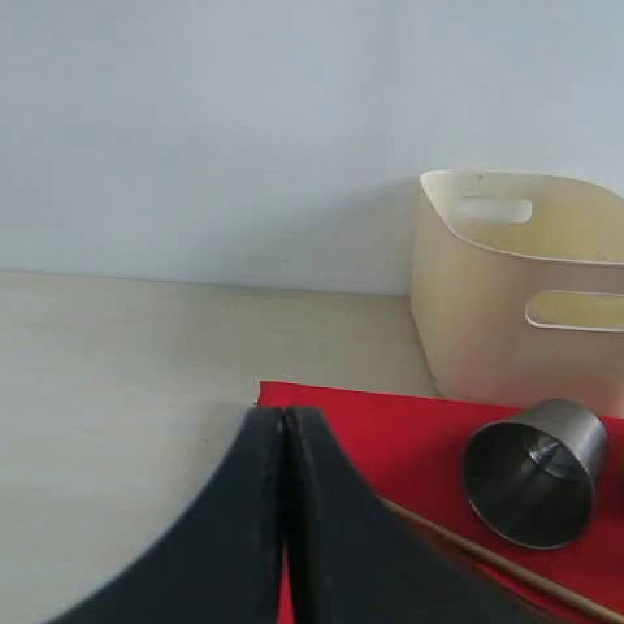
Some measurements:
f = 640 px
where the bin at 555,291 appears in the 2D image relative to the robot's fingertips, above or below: above
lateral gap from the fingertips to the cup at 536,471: right 6.4 in
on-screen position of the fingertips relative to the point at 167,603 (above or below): above
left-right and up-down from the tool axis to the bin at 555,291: right 7.2 in, then down 3.3 in
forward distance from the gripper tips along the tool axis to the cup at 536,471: 9.5 in
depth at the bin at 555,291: 16.9 in
